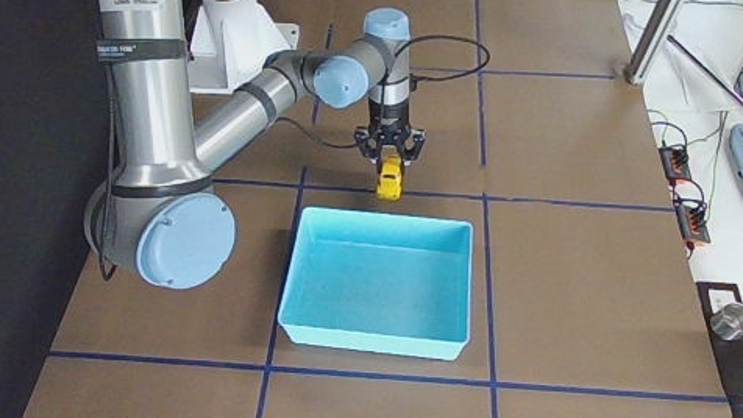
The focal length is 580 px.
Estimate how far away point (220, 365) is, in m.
1.026
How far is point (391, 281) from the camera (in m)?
1.113
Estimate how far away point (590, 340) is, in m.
1.056
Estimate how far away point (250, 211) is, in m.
1.218
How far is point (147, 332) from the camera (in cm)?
106.1
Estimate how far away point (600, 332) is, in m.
1.062
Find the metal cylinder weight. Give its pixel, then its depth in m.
(734, 320), 1.095 m
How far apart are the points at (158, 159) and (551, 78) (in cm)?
109.4
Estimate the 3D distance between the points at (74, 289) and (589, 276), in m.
1.001
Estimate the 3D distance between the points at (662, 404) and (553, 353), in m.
0.194
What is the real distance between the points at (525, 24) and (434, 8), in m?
0.254
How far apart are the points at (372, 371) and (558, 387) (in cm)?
32.5
